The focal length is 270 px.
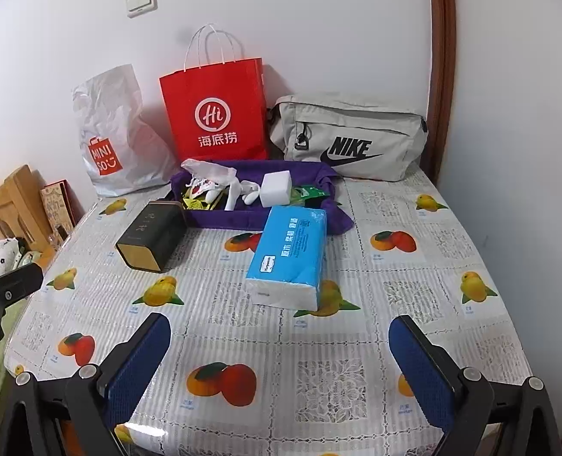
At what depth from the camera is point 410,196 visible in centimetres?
54.1

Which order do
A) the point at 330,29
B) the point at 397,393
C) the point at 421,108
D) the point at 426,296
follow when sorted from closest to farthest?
1. the point at 397,393
2. the point at 426,296
3. the point at 330,29
4. the point at 421,108

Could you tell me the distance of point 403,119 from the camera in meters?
0.532

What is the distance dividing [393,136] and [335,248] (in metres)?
0.316

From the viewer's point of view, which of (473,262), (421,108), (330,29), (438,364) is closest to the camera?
(438,364)

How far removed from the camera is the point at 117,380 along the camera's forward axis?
0.202 ft

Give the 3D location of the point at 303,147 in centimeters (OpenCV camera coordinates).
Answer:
(5.0, -18.2, 58.4)

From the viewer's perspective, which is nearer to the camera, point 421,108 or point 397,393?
point 397,393

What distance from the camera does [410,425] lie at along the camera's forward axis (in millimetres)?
202

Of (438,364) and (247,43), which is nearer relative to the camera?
(438,364)

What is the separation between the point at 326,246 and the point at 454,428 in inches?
15.38

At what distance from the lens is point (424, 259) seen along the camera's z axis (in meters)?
0.392

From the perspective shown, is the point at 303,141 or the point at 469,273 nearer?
the point at 469,273

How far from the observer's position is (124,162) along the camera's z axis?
54.1cm

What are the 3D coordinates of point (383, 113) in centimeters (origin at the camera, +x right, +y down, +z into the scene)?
(23.1, -26.1, 53.1)

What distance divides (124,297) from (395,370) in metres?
0.405

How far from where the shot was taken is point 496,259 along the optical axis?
0.472 metres

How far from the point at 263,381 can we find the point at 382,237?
30.8 cm

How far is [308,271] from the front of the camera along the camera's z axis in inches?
12.64

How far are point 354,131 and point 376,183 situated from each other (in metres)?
0.130

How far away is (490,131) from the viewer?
1.486ft

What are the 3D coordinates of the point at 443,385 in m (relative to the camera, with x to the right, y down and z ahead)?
(0.051, 0.048, 0.061)

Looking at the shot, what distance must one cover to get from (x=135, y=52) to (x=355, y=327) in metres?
0.828
